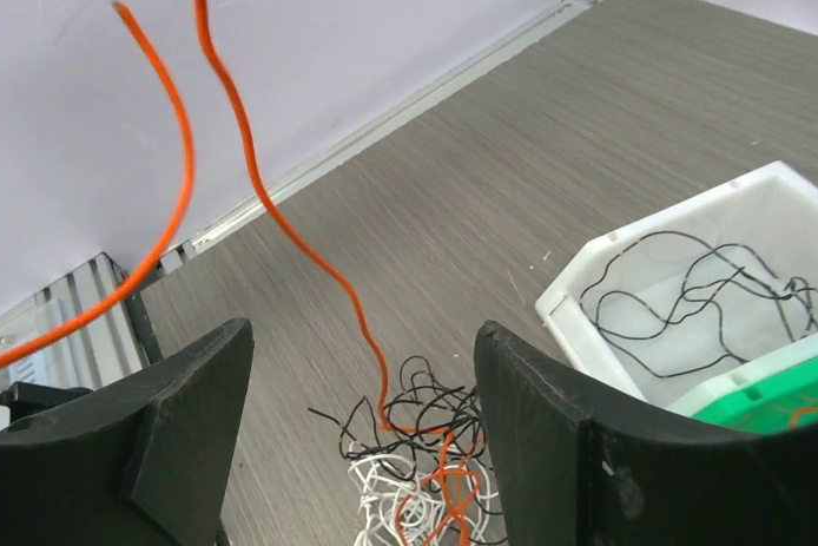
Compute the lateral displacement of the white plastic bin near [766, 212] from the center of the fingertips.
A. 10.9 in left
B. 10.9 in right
B
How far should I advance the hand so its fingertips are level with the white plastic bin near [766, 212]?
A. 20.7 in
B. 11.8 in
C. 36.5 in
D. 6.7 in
D
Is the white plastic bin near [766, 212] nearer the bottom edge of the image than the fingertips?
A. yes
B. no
B
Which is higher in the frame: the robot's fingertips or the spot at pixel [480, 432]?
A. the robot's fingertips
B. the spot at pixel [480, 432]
A
